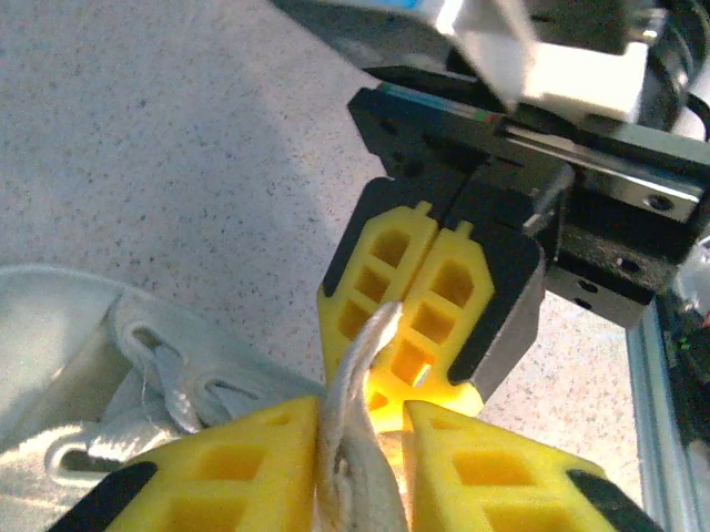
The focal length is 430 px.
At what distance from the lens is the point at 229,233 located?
24.7 cm

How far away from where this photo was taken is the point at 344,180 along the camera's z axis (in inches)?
12.81

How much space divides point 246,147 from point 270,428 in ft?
0.822

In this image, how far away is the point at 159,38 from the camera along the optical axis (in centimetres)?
31.4

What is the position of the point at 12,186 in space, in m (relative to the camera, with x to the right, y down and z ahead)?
(-0.161, -0.037, 0.201)

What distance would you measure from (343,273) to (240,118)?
22.6cm

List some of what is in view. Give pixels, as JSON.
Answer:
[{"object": "white lace", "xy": [352, 377]}]

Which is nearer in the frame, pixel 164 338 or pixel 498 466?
pixel 498 466

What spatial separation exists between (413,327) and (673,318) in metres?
0.482

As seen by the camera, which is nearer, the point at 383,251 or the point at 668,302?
the point at 383,251

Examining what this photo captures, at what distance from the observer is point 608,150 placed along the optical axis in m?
0.105

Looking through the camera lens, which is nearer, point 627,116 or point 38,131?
point 627,116

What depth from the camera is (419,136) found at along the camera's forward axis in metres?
0.125

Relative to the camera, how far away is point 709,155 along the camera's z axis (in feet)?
0.311

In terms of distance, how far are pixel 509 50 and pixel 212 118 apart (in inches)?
10.01

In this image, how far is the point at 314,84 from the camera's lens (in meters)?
0.381

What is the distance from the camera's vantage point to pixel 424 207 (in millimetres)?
117

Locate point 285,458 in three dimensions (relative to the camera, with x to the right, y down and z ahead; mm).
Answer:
(-11, 30, 66)
